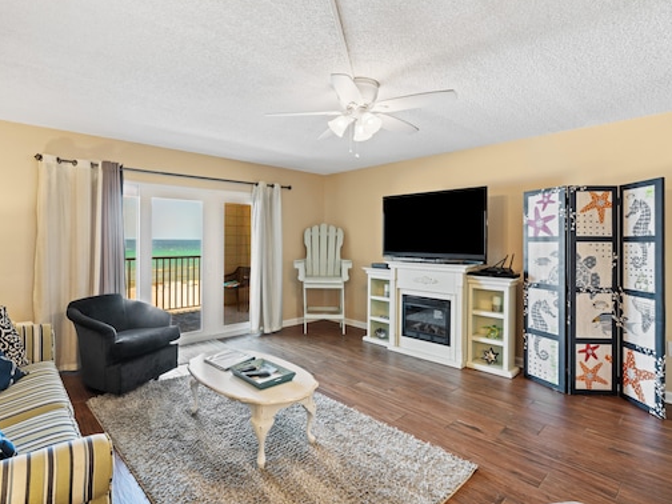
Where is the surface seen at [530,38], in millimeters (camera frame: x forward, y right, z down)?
(2018, 1030, -1152)

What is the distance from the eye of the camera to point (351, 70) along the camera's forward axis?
2262mm

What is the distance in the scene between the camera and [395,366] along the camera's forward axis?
3988mm

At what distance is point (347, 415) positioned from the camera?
2.79 m

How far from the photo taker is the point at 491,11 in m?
1.76

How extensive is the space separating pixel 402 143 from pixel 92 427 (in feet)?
12.7

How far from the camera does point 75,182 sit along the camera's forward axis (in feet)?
11.3

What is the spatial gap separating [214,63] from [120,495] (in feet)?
8.23

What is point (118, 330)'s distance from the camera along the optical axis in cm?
332

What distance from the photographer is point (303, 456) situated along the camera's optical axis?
7.35 feet

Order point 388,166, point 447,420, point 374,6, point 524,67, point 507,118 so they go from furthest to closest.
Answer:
point 388,166
point 507,118
point 447,420
point 524,67
point 374,6

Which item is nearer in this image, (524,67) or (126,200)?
(524,67)

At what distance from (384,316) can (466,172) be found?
207 centimetres

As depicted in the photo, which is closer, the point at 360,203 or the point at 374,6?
the point at 374,6

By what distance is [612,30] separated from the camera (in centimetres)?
196

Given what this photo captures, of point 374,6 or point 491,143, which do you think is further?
point 491,143

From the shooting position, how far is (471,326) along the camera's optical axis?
404 centimetres

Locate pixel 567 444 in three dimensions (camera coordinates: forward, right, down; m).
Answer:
(2.56, 1.51, 1.27)

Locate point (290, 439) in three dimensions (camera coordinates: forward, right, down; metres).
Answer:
(2.42, -0.32, 1.25)

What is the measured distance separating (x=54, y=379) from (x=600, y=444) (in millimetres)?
3605

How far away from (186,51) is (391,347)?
3779 millimetres

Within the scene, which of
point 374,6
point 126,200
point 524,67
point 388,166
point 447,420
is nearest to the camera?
point 374,6

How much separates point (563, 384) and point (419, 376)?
121 cm
